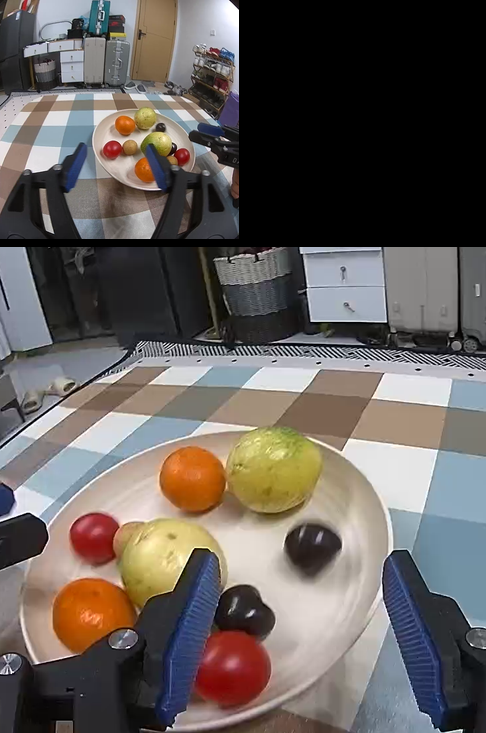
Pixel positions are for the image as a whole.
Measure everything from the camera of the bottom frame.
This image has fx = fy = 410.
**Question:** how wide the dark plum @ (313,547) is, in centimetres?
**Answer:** about 2.8 cm

